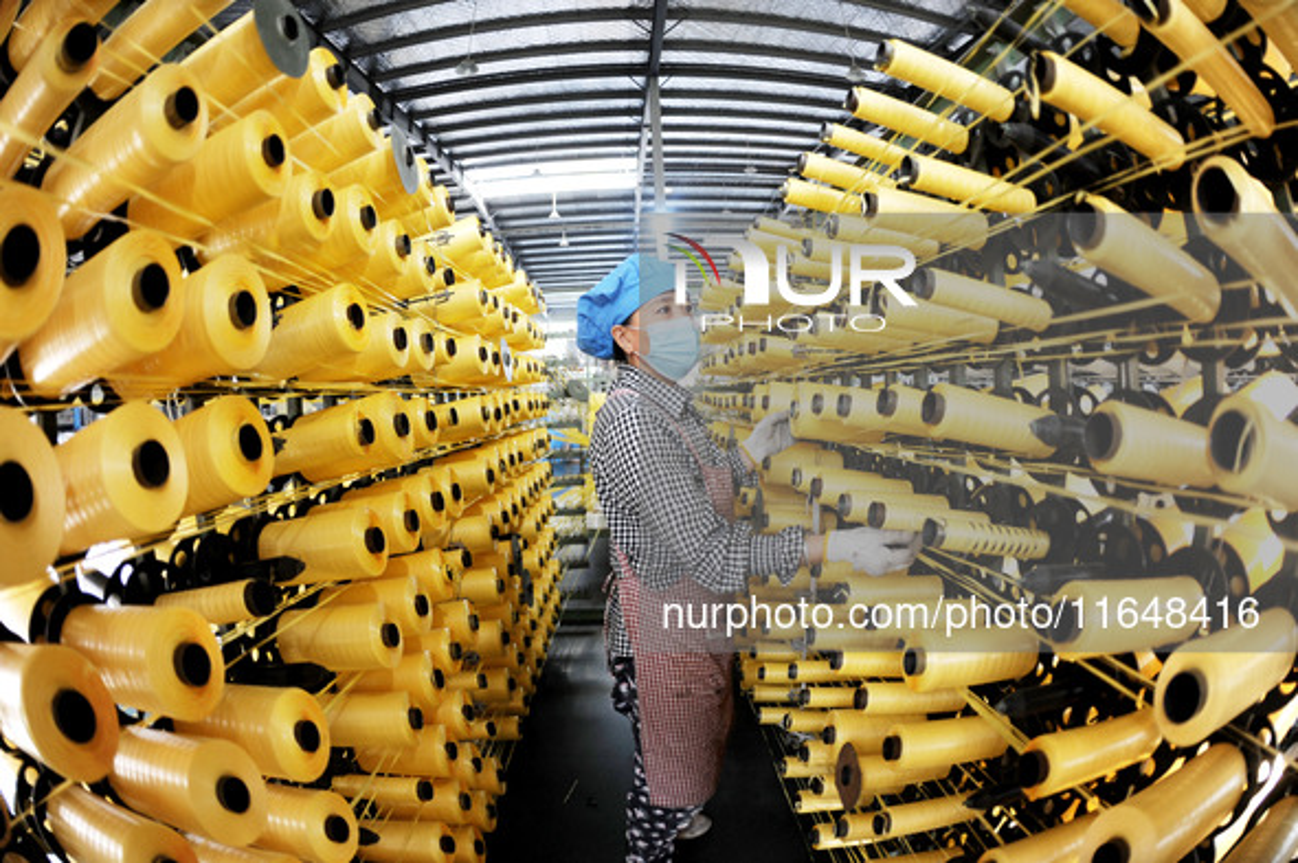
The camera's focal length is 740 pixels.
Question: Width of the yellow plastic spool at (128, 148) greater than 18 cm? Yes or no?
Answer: No.

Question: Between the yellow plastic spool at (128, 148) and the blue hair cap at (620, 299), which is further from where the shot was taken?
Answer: The blue hair cap.

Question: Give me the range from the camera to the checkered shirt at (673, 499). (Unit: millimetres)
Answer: Roughly 1565 mm.

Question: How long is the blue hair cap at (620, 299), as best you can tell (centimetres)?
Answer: Roughly 29.5 cm.

